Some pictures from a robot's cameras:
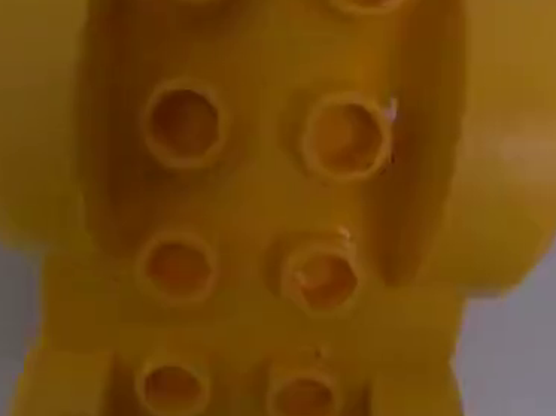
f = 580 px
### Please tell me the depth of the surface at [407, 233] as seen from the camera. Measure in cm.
approx. 6 centimeters

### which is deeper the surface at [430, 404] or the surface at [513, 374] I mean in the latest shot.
the surface at [513, 374]

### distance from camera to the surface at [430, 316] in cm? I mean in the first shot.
approx. 7 centimeters

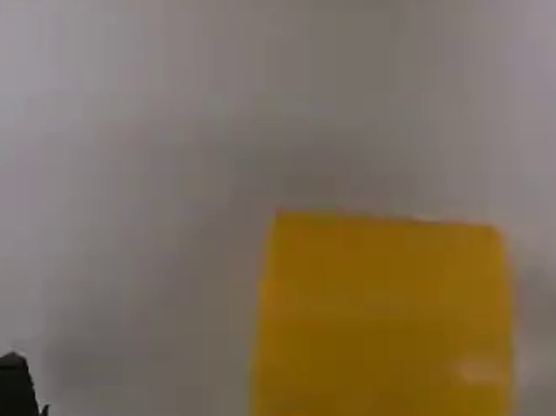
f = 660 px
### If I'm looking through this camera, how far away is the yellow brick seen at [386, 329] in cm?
approx. 7 centimeters

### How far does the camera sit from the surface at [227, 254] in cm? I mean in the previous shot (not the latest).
approx. 6 centimeters

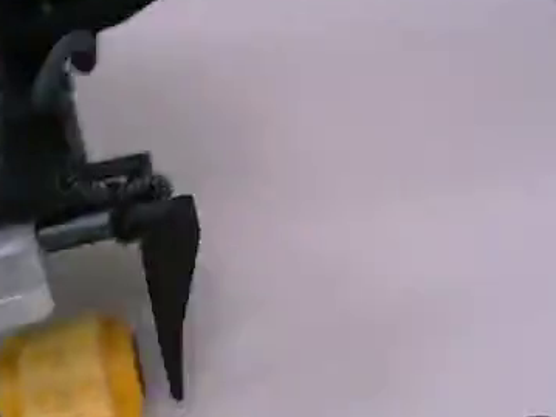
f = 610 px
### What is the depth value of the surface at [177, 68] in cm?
approx. 38 centimeters

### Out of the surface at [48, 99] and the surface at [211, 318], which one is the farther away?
the surface at [211, 318]

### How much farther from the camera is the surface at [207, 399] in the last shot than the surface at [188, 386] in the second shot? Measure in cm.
16 centimeters

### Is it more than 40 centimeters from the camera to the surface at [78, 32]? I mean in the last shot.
no

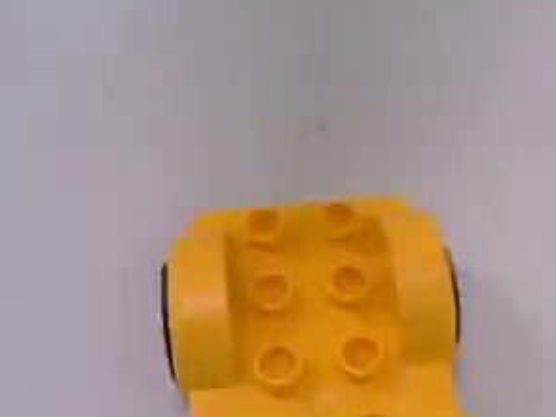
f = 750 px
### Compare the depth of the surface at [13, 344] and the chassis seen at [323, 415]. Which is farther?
the surface at [13, 344]

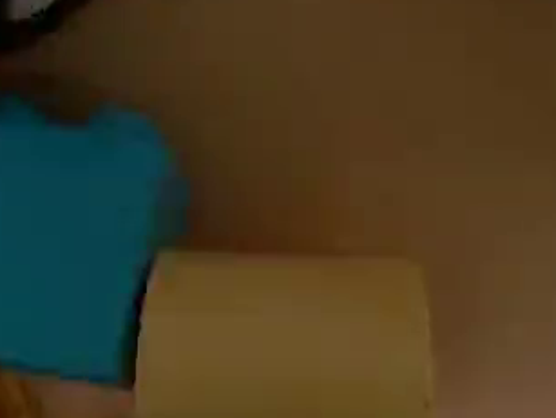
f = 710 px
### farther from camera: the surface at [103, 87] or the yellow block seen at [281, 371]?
the surface at [103, 87]

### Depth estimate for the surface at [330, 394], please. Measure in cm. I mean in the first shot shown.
approx. 7 centimeters

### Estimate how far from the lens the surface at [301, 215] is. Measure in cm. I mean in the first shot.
approx. 6 centimeters

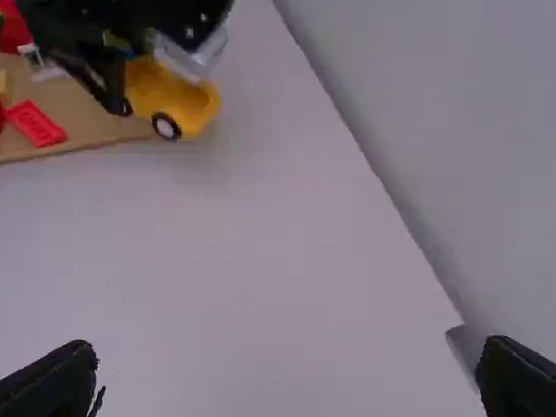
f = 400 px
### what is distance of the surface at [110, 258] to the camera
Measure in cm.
approx. 39 centimeters

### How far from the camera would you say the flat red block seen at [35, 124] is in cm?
approx. 44 centimeters

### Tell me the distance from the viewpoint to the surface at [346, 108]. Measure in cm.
approx. 58 centimeters

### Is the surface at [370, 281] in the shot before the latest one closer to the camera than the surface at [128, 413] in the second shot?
yes

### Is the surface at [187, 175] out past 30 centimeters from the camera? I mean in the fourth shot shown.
no

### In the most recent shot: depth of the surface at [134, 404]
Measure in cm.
approx. 33 centimeters

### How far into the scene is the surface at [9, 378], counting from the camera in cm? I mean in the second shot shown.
approx. 9 centimeters

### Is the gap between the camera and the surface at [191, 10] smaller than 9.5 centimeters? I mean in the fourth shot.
no

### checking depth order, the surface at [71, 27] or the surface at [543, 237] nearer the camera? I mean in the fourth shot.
the surface at [543, 237]

